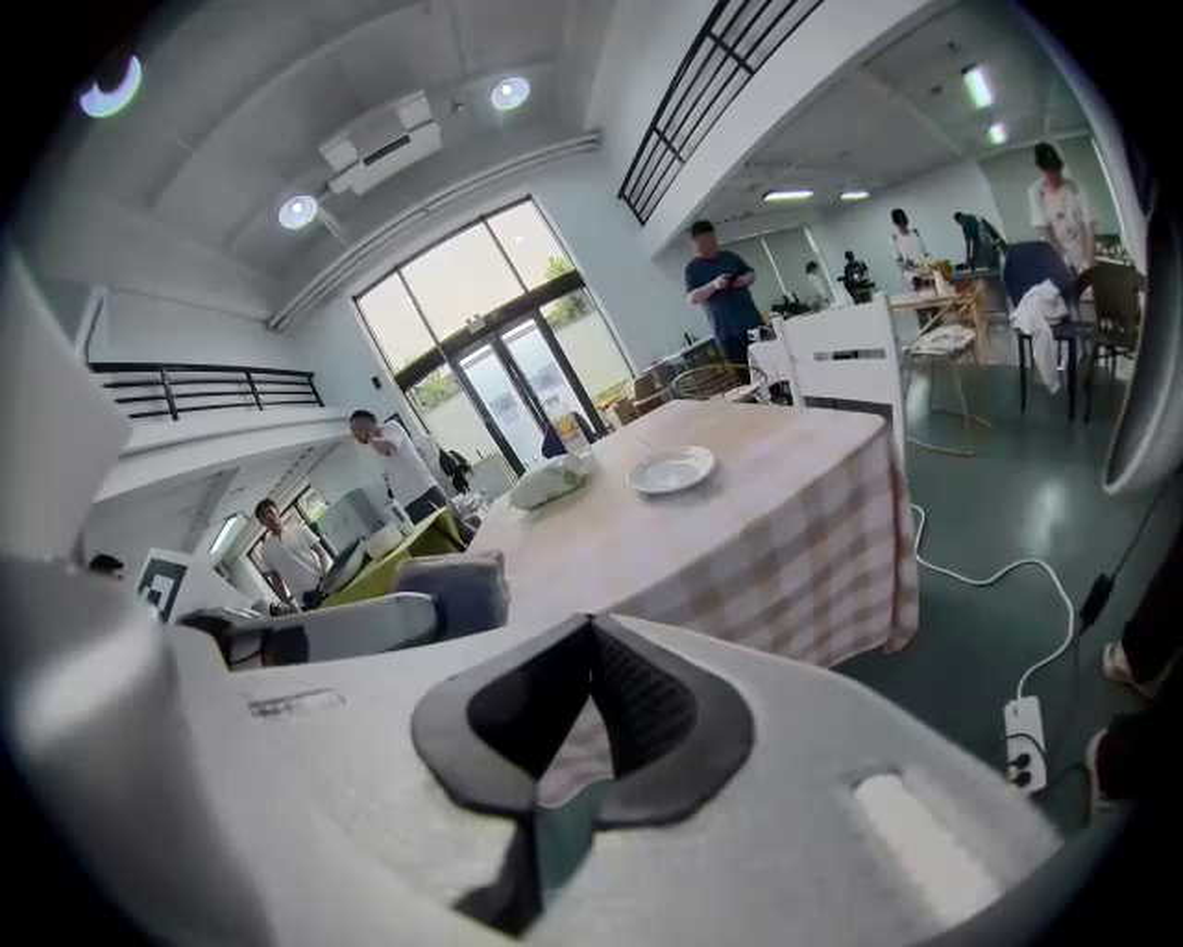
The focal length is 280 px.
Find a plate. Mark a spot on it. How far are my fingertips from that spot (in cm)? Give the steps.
Where the fingertips would meet: at (577, 605), depth ≈ 10.7 cm
Plate: at (671, 470), depth ≈ 43.4 cm
Ahead = object depth - fingertip depth = 43.4 - 10.7 = 32.7 cm
Right of the fingertips ≈ 13.0 cm
Down from the fingertips ≈ -5.8 cm
Distance = √(ahead² + right² + down²) = √(32.7² + 13.0² + (-5.8)²) = 35.7 cm
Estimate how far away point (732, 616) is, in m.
0.248
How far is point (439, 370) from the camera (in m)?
3.937
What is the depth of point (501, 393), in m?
4.120
